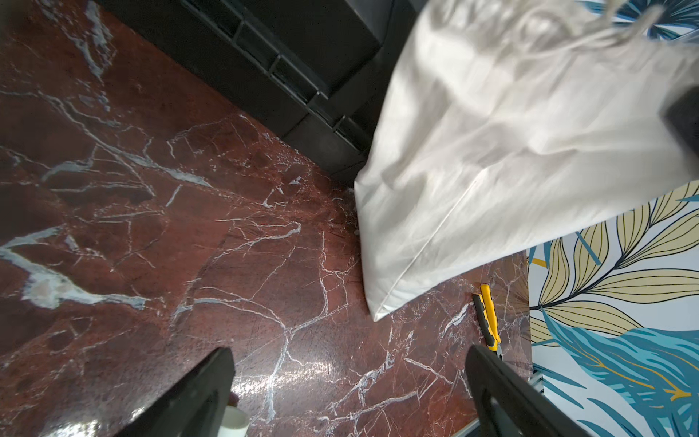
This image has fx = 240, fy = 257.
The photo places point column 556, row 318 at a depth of 26.7 in.
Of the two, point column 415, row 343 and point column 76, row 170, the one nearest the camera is point column 76, row 170.
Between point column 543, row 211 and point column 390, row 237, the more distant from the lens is point column 390, row 237.
